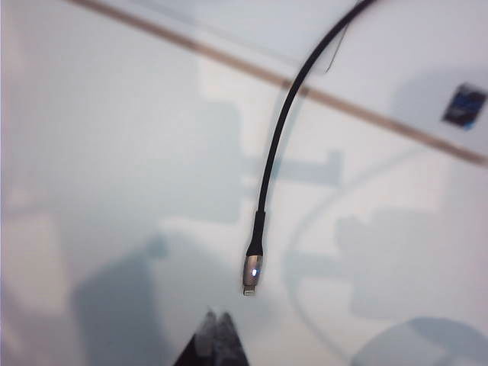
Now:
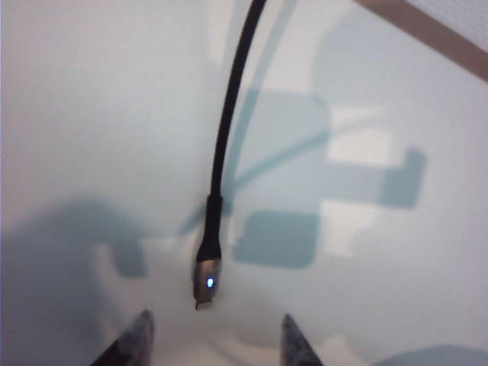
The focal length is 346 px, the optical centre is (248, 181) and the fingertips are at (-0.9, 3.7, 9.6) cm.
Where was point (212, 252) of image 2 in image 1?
[257, 249]
